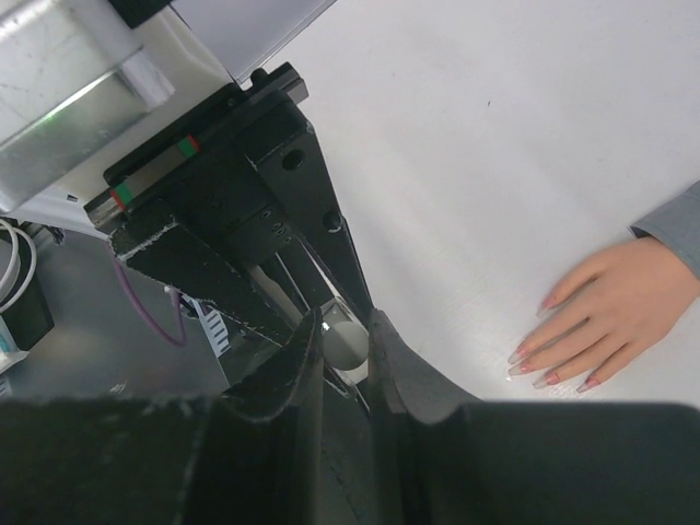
Seen from the camera, the point at (543, 208) lies at a depth of 42.9 cm.
The point at (570, 83) is at a depth of 45.2 cm.
The estimated depth of the point at (625, 377) from the camera is 37.0 cm.
In camera coordinates, the point at (638, 112) has a depth of 41.9 cm.
The distance from the camera to the point at (319, 121) is 56.3 cm.
Seen from the camera, the point at (201, 212) lies at a depth of 14.3 cm.
As far as I can tell, the point at (435, 317) is 44.2 cm from the camera.
